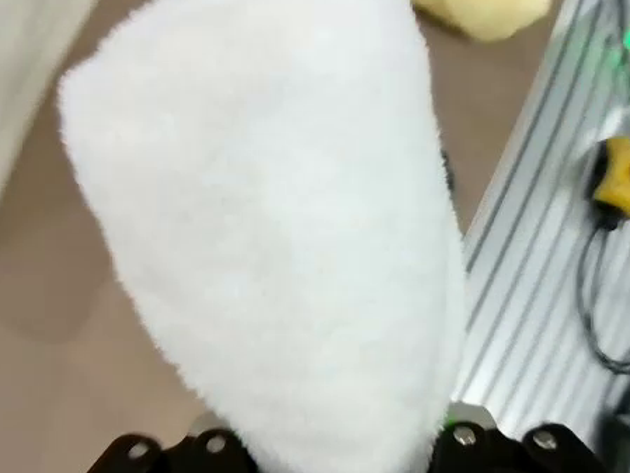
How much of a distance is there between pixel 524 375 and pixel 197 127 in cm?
56.3

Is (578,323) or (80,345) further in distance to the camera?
(578,323)

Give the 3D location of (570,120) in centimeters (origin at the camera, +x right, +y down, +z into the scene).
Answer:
(30.8, -14.2, 55.1)

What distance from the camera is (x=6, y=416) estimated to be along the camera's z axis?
0.31 meters

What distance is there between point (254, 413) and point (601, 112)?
0.63m

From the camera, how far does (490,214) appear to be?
52.8 cm

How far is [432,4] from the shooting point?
1.061ft

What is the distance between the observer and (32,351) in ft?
1.03

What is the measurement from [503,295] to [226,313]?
50.2cm

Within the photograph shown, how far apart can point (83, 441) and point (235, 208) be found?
1.062 ft

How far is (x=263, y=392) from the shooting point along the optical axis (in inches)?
3.64

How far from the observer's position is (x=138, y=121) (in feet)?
0.24

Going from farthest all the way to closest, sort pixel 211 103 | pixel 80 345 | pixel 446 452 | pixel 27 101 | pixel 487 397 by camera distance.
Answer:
1. pixel 487 397
2. pixel 80 345
3. pixel 27 101
4. pixel 446 452
5. pixel 211 103

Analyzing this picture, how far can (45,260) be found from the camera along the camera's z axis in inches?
12.38

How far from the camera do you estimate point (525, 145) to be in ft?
1.76

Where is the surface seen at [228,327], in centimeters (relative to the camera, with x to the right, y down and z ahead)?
(-1.5, 1.6, 8.8)

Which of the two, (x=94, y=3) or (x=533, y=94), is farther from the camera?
(x=533, y=94)

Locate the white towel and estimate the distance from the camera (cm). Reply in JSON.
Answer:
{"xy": [274, 235], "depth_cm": 7.8}
